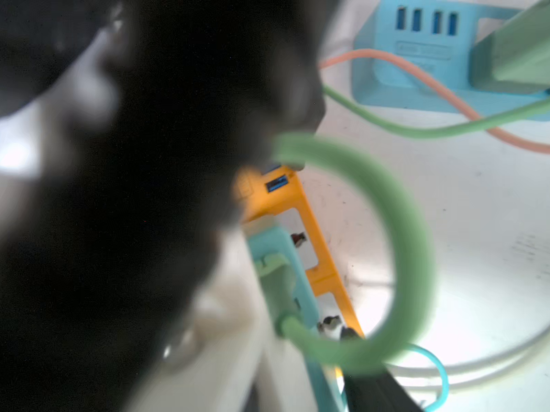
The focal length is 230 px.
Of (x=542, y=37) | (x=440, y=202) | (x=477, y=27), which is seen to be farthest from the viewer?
(x=440, y=202)

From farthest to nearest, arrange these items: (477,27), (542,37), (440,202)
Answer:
(440,202), (477,27), (542,37)

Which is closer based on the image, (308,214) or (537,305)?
(308,214)

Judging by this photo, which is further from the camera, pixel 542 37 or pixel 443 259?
pixel 443 259

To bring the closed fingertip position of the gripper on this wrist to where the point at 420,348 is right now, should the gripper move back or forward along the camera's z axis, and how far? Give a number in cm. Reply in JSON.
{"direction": "forward", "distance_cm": 8.2}

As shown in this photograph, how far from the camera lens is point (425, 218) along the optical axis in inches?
6.68

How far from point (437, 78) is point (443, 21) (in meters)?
0.028

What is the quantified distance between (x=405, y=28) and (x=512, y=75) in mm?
59

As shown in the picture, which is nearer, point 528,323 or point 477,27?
point 477,27

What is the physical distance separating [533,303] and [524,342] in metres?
0.029

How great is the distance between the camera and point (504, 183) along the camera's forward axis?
17.3 cm

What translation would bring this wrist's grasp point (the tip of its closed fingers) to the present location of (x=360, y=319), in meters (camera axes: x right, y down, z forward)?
(0.064, 0.028, 0.076)

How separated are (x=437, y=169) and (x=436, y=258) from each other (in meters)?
0.060

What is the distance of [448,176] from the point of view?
16.9 cm

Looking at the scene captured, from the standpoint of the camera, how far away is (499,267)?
0.179 m

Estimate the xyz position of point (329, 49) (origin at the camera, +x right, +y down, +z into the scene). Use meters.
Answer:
(0.035, -0.097, 0.153)

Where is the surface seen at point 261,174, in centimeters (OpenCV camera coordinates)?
(-0.7, -1.5, 11.6)

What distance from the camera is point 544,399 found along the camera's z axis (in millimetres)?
192

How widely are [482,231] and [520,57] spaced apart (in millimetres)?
111

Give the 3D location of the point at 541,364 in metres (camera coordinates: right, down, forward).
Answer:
(0.210, 0.117, 0.189)

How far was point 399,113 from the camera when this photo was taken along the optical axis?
0.161 m

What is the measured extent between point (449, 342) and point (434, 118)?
156 millimetres

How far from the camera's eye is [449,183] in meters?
0.169

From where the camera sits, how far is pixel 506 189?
0.174 m

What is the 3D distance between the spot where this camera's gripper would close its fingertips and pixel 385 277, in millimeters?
111

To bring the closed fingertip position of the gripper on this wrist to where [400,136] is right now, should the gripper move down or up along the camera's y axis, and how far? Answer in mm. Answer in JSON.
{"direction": "up", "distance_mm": 95}

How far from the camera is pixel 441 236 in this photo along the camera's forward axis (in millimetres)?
172
